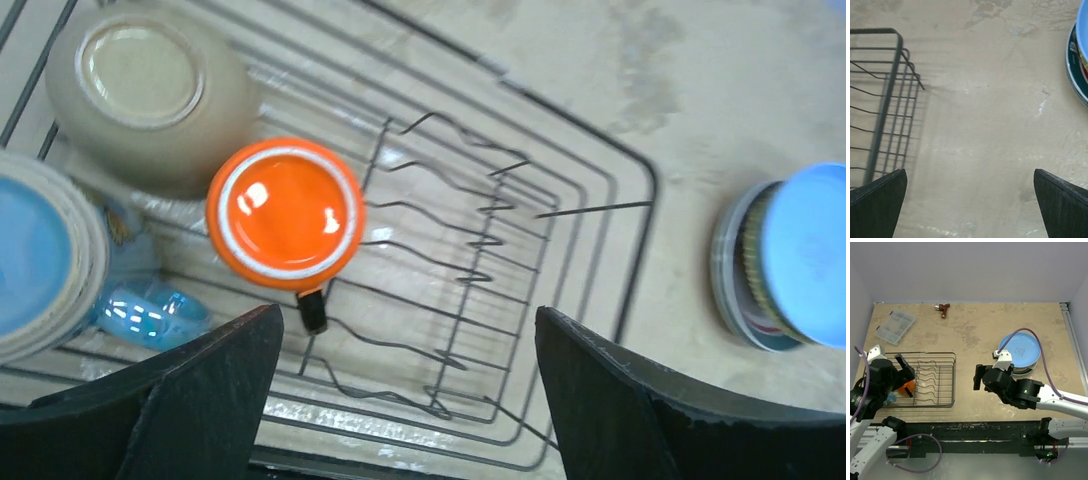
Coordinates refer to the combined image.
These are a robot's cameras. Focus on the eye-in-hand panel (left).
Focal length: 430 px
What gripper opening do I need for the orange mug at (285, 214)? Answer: 0.081 m.
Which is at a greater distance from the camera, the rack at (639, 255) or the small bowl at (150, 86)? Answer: The rack.
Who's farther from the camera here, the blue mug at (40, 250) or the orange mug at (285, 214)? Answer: The orange mug.
